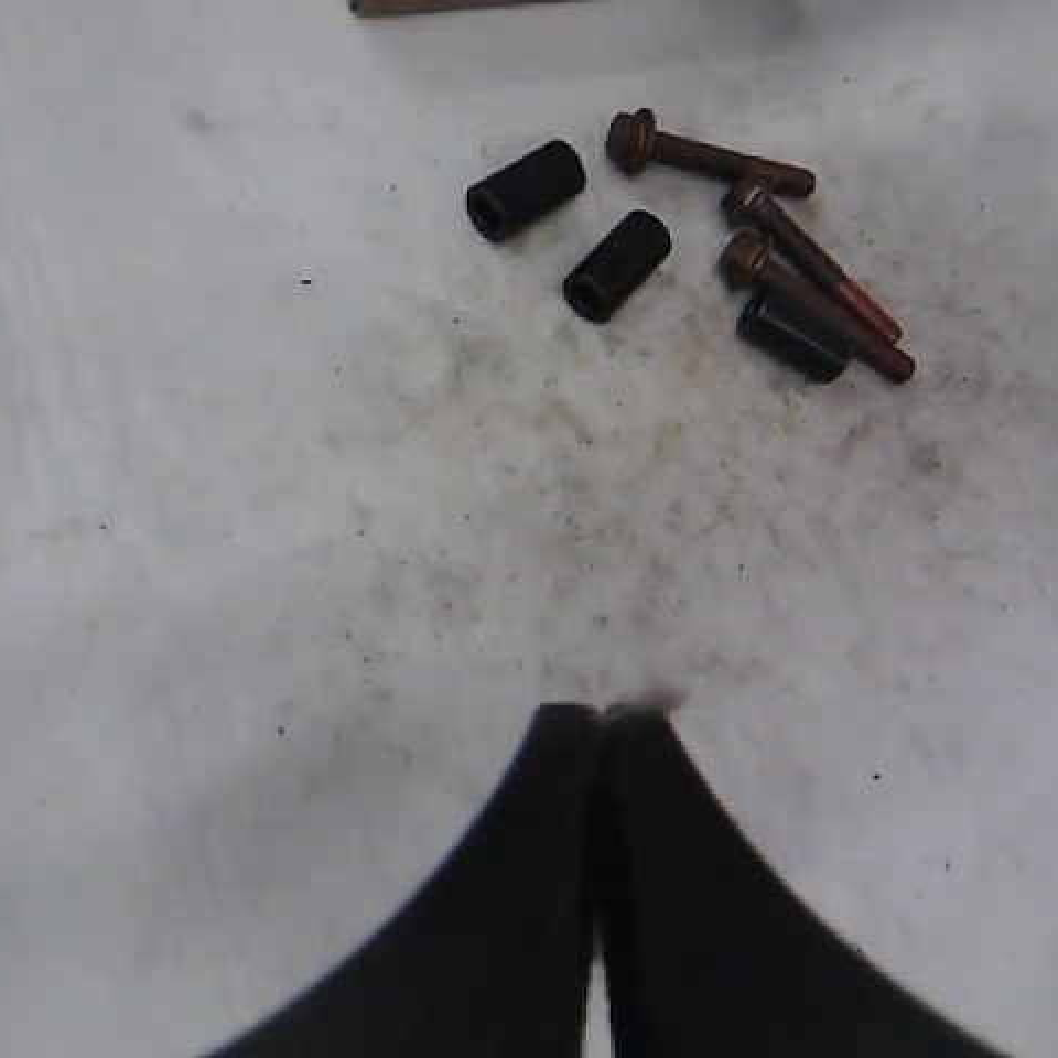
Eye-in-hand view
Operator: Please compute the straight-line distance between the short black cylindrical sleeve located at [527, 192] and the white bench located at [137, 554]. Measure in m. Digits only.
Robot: 0.147
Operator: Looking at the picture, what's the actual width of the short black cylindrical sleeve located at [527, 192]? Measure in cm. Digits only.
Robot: 1.8
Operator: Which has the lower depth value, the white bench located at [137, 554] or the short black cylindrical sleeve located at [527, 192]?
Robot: white bench
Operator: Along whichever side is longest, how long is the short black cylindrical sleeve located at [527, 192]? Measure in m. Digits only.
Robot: 0.038
